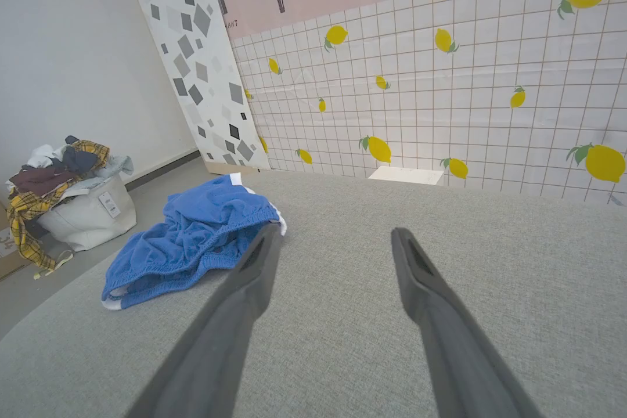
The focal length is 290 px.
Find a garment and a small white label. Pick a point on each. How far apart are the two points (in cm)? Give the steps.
Garment: at (218, 213), depth ≈ 34.8 cm
Small white label: at (105, 198), depth ≈ 120.8 cm
Offset in the image plane ≈ 81.3 cm
Depth offset = 120.8 - 34.8 = 86.0 cm
Straight-line distance = sqrt(offset in the image plane^2 + depth offset^2) = sqrt(81.3^2 + 86.0^2) = 118.3 cm
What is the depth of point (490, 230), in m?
0.292
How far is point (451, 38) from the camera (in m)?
0.695
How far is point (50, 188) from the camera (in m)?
1.063
